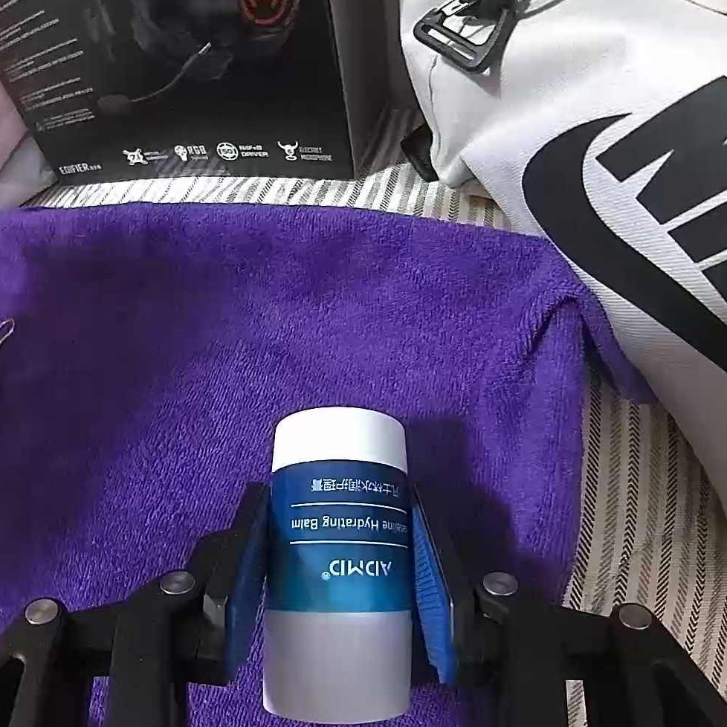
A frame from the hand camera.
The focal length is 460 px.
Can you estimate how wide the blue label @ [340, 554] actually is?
3.2 centimeters
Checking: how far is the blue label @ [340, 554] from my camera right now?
9.3 centimeters
